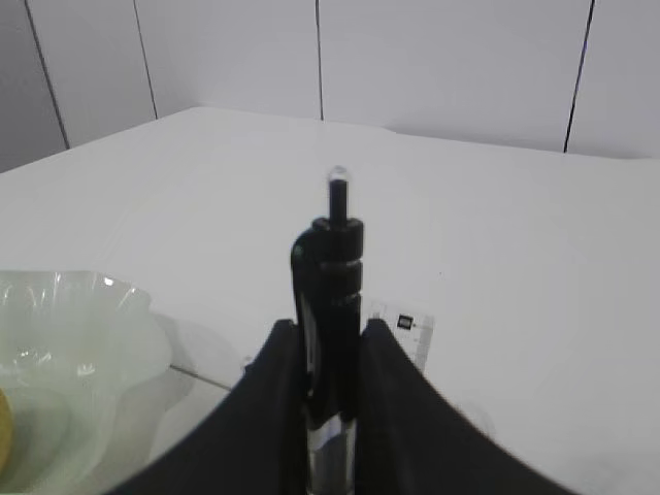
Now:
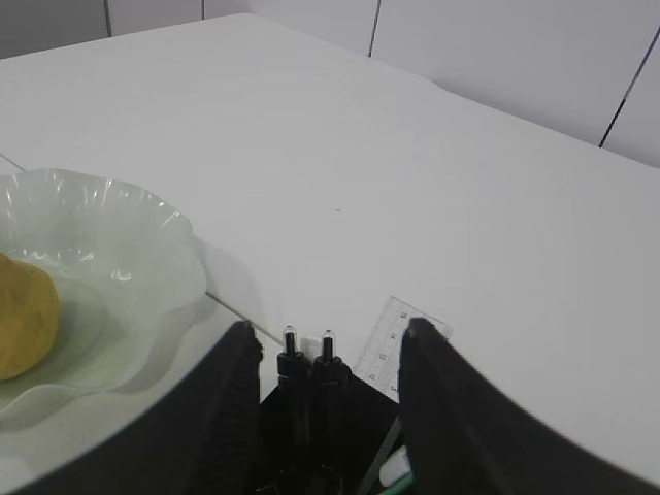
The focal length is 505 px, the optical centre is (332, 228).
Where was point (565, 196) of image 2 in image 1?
[540, 202]
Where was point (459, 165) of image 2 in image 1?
[428, 195]
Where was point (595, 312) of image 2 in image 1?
[601, 304]
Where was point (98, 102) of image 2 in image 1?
[53, 210]
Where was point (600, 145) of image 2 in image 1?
[564, 151]
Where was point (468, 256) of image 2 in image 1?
[456, 276]
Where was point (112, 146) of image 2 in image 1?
[70, 247]
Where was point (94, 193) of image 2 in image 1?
[42, 293]
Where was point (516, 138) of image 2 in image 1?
[478, 161]
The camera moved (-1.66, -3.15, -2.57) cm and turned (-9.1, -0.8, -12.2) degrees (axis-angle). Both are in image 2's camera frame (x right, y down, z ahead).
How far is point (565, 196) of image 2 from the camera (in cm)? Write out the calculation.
Same point in image 1: (540, 202)
Lens distortion: small
With the camera's turn undone = (540, 202) rotated by (9.1, 0.8, 12.2) degrees = (561, 167)
Parallax in y = 167 - 196 = -29 px
Pixels from centre = 167 - 228 = -61 px
Depth = (focal length * move down - pixels from centre * move ahead) / parallax = (505 * (-3.15) - (-61) * (-2.57)) / (-29) = (-1590.75 - 156.77) / (-29) = -1747.52 / (-29) = 60.3 cm
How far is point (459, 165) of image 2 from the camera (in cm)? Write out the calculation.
Same point in image 1: (428, 195)
Lens distortion: small
With the camera's turn undone = (428, 195) rotated by (9.1, 0.8, 12.2) degrees = (451, 136)
Parallax in y = 136 - 165 = -29 px
Pixels from centre = 136 - 228 = -92 px
Depth = (focal length * move down - pixels from centre * move ahead) / parallax = (505 * (-3.15) - (-92) * (-2.57)) / (-29) = (-1590.75 - 236.44) / (-29) = -1827.19 / (-29) = 63.0 cm
